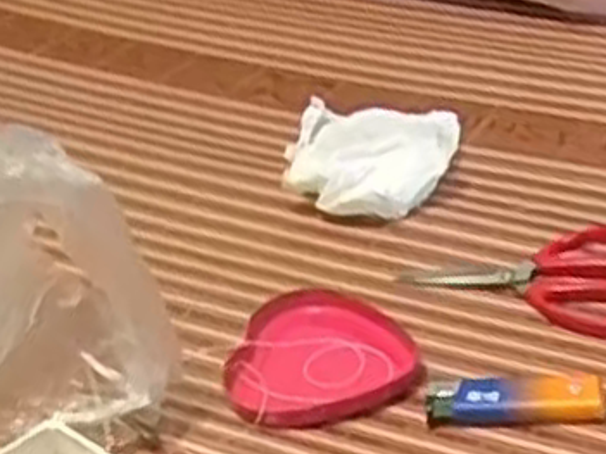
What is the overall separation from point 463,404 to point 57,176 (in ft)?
0.665

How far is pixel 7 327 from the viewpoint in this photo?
1.747ft

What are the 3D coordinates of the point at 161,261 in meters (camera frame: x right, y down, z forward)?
(-0.081, 0.020, 0.677)

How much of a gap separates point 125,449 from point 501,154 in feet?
1.093

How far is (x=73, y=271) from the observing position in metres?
0.522

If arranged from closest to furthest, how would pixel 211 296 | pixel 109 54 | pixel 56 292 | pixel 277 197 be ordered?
pixel 56 292 → pixel 211 296 → pixel 277 197 → pixel 109 54

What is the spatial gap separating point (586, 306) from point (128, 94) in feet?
1.341

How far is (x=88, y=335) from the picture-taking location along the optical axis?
0.532 metres

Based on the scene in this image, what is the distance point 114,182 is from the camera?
2.509 feet

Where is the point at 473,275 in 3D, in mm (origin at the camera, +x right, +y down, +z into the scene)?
(93, 26, 631)

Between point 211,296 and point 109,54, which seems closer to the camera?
point 211,296

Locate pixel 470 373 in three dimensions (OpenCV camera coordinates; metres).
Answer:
(0.080, 0.070, 0.555)

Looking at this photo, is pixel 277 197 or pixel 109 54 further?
pixel 109 54

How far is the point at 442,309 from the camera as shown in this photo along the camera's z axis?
606 mm

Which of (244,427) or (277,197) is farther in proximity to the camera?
(277,197)

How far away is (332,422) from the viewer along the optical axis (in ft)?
1.756

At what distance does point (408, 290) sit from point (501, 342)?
0.217ft

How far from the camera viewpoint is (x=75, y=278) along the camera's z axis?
52.3cm

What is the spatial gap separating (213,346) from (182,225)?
0.442 feet

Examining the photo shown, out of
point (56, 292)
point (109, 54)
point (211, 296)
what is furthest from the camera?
point (109, 54)

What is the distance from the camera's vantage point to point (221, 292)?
2.107 feet

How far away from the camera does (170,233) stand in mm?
708

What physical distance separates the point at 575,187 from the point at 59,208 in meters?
0.326
